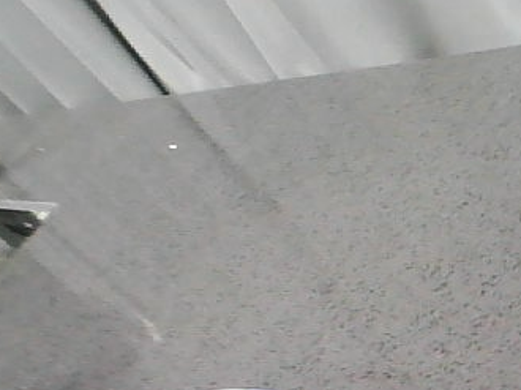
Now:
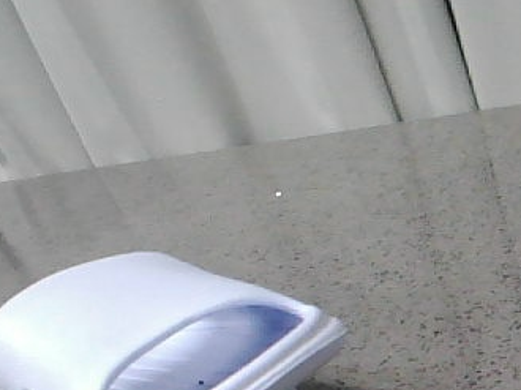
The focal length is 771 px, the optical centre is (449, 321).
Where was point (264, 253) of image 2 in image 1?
[452, 272]
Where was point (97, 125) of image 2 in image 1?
[274, 40]
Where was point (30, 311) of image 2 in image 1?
out of view
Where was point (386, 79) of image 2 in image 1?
out of view
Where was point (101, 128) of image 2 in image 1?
[279, 43]
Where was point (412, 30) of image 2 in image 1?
out of view
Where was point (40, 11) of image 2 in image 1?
out of view
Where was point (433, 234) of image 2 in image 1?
out of view
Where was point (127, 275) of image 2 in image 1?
out of view
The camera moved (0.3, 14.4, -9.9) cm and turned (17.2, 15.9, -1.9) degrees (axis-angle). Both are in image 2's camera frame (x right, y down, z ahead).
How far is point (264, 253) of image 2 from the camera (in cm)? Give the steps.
Same point in image 1: (452, 272)
Lens distortion: small
Without the rotation = (452, 272) rotated by (-17.2, -15.9, 1.9) degrees = (226, 508)
Shift in y = 508 − 253 = 255 px
Pixels from centre = 508 − 321 = 187 px
Depth = (focal length × move down − pixels from centre × move ahead) ÷ shift = (771 × 14.4 − 187 × (-9.9)) ÷ 255 = (11102.4 − (-1851.3)) ÷ 255 = 12953.7 ÷ 255 = 50.8 cm
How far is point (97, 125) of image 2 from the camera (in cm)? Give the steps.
Same point in image 1: (274, 40)
Lens distortion: small
Without the rotation = (274, 40) rotated by (-17.2, -15.9, 1.9) degrees = (53, 259)
Shift in y = 259 − 125 = 134 px
Pixels from centre = 259 − 321 = -62 px
Depth = (focal length × move down − pixels from centre × move ahead) ÷ shift = (771 × 14.4 − (-62) × (-9.9)) ÷ 134 = (11102.4 − 613.8) ÷ 134 = 10488.6 ÷ 134 = 78.3 cm
